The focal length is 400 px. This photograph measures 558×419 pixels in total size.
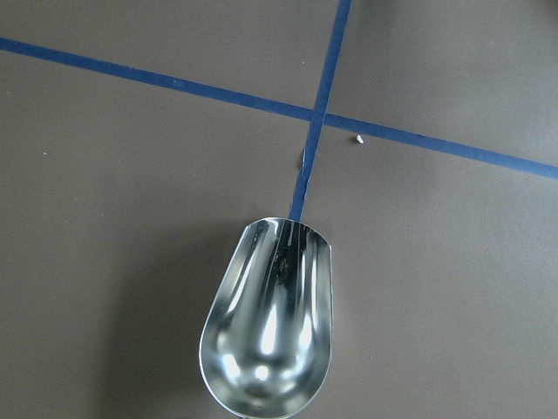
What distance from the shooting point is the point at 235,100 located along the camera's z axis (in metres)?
0.340

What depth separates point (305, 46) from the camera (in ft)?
1.121

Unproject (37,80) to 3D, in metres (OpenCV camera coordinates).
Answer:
(-0.203, -0.107, 0.337)

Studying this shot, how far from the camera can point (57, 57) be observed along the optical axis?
0.338 m

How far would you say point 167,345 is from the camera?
33.6 centimetres

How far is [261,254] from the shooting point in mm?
322

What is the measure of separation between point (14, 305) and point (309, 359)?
0.810ft

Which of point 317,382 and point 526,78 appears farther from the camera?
point 526,78

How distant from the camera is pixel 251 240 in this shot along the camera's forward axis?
12.73 inches

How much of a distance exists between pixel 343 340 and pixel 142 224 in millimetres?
194

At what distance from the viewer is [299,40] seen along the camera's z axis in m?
0.342

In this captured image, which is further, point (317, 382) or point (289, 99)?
point (289, 99)

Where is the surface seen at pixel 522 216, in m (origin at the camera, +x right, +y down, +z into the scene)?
(0.207, 0.007, 0.343)

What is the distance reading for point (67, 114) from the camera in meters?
0.337

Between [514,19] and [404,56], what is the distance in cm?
10.1

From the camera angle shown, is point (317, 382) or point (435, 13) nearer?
point (317, 382)

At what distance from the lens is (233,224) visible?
1.110ft

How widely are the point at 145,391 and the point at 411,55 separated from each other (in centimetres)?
36.0

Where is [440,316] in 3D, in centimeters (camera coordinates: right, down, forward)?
(13.6, 9.1, 34.1)

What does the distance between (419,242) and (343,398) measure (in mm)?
146

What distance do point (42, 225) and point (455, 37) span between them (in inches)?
15.09
